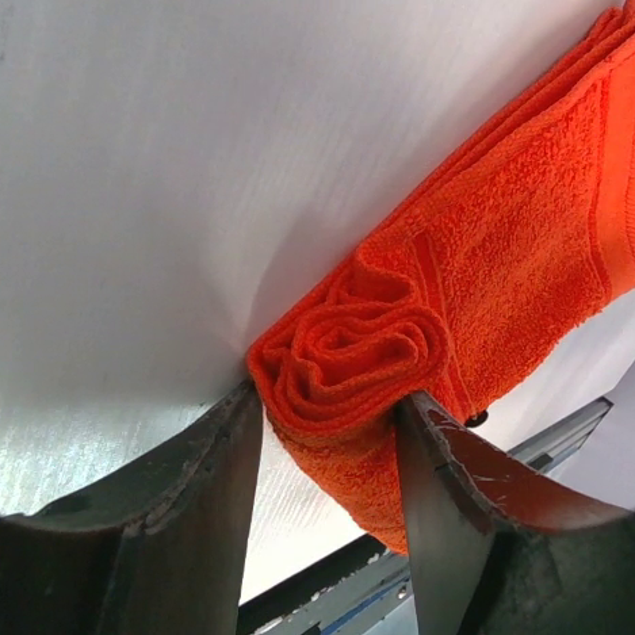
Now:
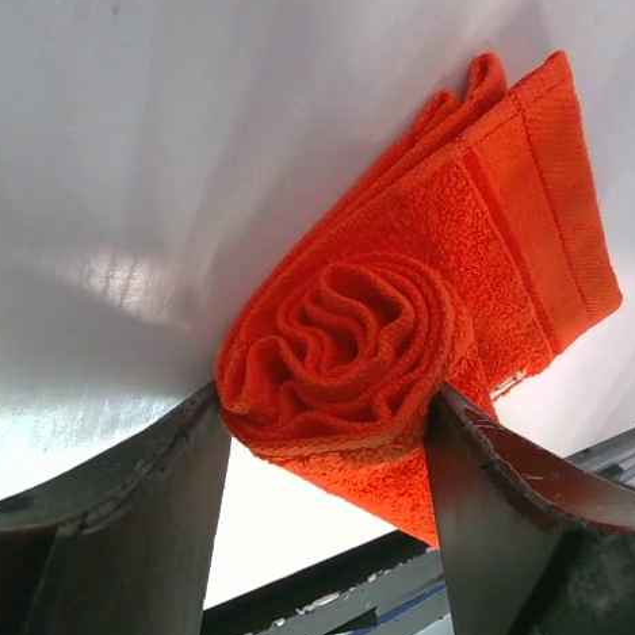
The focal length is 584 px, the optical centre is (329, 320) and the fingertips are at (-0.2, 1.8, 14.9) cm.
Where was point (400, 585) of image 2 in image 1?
[342, 598]
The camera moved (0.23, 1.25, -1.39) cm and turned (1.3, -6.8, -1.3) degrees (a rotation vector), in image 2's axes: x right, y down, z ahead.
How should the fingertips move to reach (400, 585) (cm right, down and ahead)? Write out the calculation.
Match in image 1: (342, 598)
Lens distortion: small
Corrected for the turn = (342, 598) rotated by (-1.3, 6.8, 1.3) degrees = (406, 618)
Parallax in y = 618 − 585 = 33 px
Pixels from centre = 618 − 320 = 298 px
Depth = (focal length × move down − pixels from centre × move ahead) ÷ parallax = (584 × 1.25 − 298 × (-1.39)) ÷ 33 = (730 − (-414.22)) ÷ 33 = 1144.22 ÷ 33 = 34.7 cm
Right of the camera = (x − centre x) × depth ÷ focal length = (400 − 329) × 34.7 ÷ 584 = 4.2 cm
Down from the camera = (y − centre y) × depth ÷ focal length = (585 − 320) × 34.7 ÷ 584 = 15.7 cm
From the fingertips = (right, down, depth) − fingertips = (4.2, 15.7, 34.7) − (-0.2, 1.8, 14.9) = (4.4, 13.9, 19.8) cm
Would closing now pinch that exact spot? no
